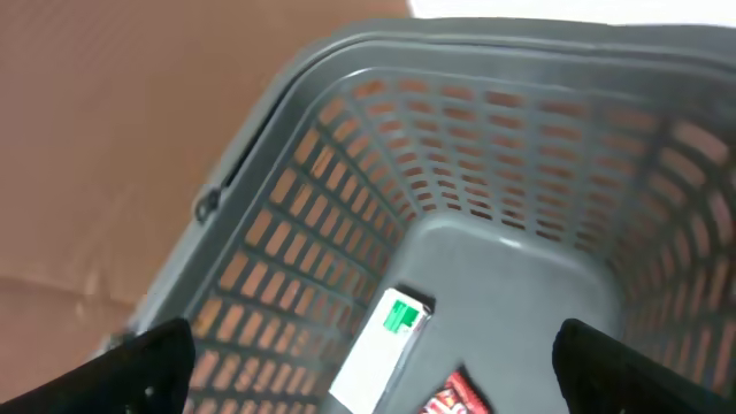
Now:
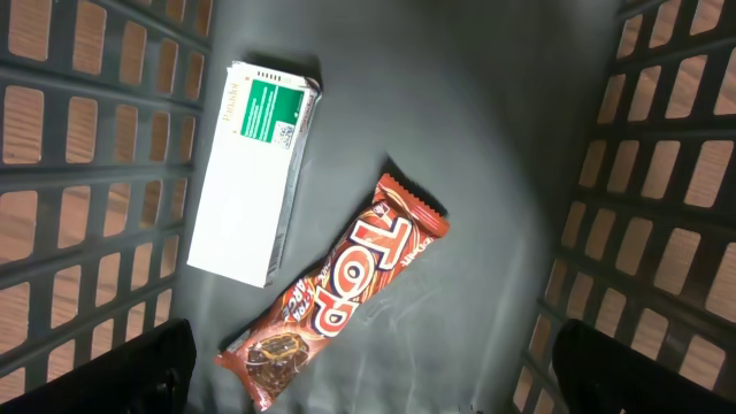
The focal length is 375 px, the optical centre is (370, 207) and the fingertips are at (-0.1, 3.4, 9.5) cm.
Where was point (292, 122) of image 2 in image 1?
[409, 326]
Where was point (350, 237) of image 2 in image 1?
[424, 407]
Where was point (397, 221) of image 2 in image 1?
[456, 404]
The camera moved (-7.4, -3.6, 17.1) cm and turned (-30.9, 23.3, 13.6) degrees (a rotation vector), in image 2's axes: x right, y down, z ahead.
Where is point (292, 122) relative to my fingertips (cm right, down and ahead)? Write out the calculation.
In image 1: (409, 326)
Lens distortion: small
Without the rotation = (409, 326) rotated by (30.9, -23.3, -13.6) degrees = (254, 124)
Parallax in x = 254 - 292 = -38 px
Pixels from centre = 254 - 370 = -116 px
Depth = (focal length * move right - pixels from centre * move ahead) / parallax = (375 * (-7.4) - (-116) * 17.1) / (-38) = (-2775 - (-1983.6)) / (-38) = -791.4 / (-38) = 20.8 cm
Right of the camera = (x - centre x) * depth / focal length = (292 - 370) * 20.8 / 375 = -4.3 cm
Down from the camera = (y - centre y) * depth / focal length = (122 - 207) * 20.8 / 375 = -4.7 cm
Offset = (right, down, depth) - fingertips = (-4.3, -4.7, 20.8) - (-0.1, 3.4, 9.5) = (-4.2, -8.1, 11.3) cm
Is that point where the fingertips would close? no
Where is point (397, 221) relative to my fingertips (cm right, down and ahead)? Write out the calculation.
In image 1: (456, 404)
Lens distortion: small
Without the rotation = (456, 404) rotated by (30.9, -23.3, -13.6) degrees = (314, 179)
Parallax in x = 314 - 397 = -83 px
Pixels from centre = 314 - 370 = -56 px
Depth = (focal length * move right - pixels from centre * move ahead) / parallax = (375 * (-7.4) - (-56) * 17.1) / (-83) = (-2775 - (-957.6)) / (-83) = -1817.4 / (-83) = 21.9 cm
Right of the camera = (x - centre x) * depth / focal length = (397 - 370) * 21.9 / 375 = 1.6 cm
Down from the camera = (y - centre y) * depth / focal length = (221 - 207) * 21.9 / 375 = 0.8 cm
Offset = (right, down, depth) - fingertips = (1.6, 0.8, 21.9) - (-0.1, 3.4, 9.5) = (1.7, -2.6, 12.4) cm
Is that point where the fingertips would close? no
